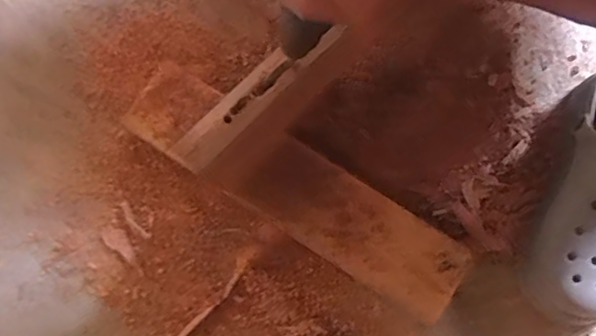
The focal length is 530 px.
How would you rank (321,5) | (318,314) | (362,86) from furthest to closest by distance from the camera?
(362,86), (318,314), (321,5)

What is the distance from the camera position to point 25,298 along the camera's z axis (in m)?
0.52

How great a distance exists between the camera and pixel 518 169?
0.55 metres

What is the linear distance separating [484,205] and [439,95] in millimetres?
130

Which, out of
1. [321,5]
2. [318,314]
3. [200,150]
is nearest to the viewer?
[321,5]

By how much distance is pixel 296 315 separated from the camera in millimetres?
513

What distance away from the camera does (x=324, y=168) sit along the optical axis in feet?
1.74

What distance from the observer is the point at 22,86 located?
569mm

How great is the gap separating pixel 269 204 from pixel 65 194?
0.689 feet

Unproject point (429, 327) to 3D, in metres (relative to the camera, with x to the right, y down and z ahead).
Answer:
(0.132, 0.159, 0.521)

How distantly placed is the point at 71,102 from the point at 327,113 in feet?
0.89

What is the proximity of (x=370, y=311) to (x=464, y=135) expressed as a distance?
0.689ft

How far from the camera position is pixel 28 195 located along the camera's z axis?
0.55m

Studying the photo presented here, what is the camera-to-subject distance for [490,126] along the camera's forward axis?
56.2cm

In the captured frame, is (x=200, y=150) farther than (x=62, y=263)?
No

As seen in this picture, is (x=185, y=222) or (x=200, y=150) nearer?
(x=200, y=150)

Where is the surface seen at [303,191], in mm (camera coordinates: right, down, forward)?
(6, 23, 527)

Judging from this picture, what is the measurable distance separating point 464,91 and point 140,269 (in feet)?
1.27

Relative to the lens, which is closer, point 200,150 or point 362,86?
point 200,150

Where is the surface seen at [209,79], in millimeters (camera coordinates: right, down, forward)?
(-95, -94, 569)

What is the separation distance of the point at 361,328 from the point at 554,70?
0.35m

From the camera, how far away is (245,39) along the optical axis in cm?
58.4

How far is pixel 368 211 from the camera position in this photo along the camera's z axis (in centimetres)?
51.4
